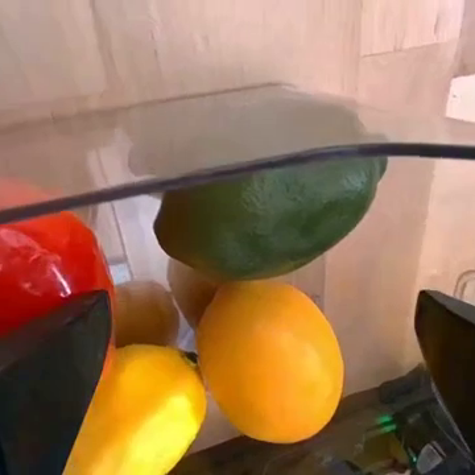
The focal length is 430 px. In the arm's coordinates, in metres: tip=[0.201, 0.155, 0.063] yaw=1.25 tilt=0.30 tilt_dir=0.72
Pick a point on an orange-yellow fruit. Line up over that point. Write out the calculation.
Orange-yellow fruit: pixel (145, 312)
Where the gripper would land: (245, 268)
Offset right in the picture ~ -0.029 m
Offset up in the picture ~ -0.050 m
Picture right, in the arm's axes = (cos(yaw), sin(yaw)) = (cos(1.25), sin(1.25)) = (0.315, 0.949)
Picture up, in the arm's axes = (-sin(yaw), cos(yaw)) = (-0.949, 0.315)
Move = offset right * picture right + offset up * picture up = -0.029 * (0.315, 0.949) + (-0.050) * (-0.949, 0.315) = (0.038, -0.043) m
Goal = tip + move = (0.201, 0.155) + (0.038, -0.043) = (0.239, 0.112) m
Distance to move = sqrt(0.038**2 + (-0.043)**2) = 0.057 m
Lined up before the move (within 0.02 m)? 0.057 >= 0.02, so no
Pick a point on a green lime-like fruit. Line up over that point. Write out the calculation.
Green lime-like fruit: pixel (248, 226)
Where the gripper would land: (245, 268)
Offset right in the picture ~ -0.001 m
Offset up in the picture ~ 0.015 m
Picture right, in the arm's axes = (cos(yaw), sin(yaw)) = (cos(1.25), sin(1.25)) = (0.315, 0.949)
Picture up, in the arm's axes = (-sin(yaw), cos(yaw)) = (-0.949, 0.315)
Move = offset right * picture right + offset up * picture up = -0.001 * (0.315, 0.949) + 0.015 * (-0.949, 0.315) = (-0.015, 0.004) m
Goal = tip + move = (0.201, 0.155) + (-0.015, 0.004) = (0.186, 0.159) m
Distance to move = sqrt((-0.015)**2 + 0.004**2) = 0.016 m
Lined up before the move (within 0.02 m)? 0.016 < 0.02, so yes
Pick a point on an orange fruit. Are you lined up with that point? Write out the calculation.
Orange fruit: pixel (269, 351)
Where the gripper would land: (245, 268)
Offset right in the picture ~ 0.011 m
Offset up in the picture ~ -0.040 m
Picture right, in the arm's axes = (cos(yaw), sin(yaw)) = (cos(1.25), sin(1.25)) = (0.315, 0.949)
Picture up, in the arm's axes = (-sin(yaw), cos(yaw)) = (-0.949, 0.315)
Move = offset right * picture right + offset up * picture up = 0.011 * (0.315, 0.949) + (-0.040) * (-0.949, 0.315) = (0.041, -0.002) m
Goal = tip + move = (0.201, 0.155) + (0.041, -0.002) = (0.242, 0.153) m
Distance to move = sqrt(0.041**2 + (-0.002)**2) = 0.041 m
Lined up (within 0.02 m)? 0.041 >= 0.02, so no
